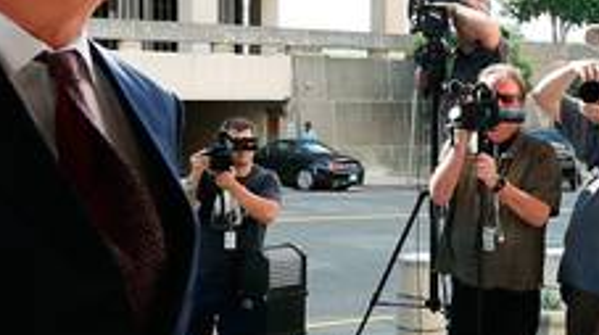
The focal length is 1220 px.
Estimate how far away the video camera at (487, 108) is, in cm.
569.5
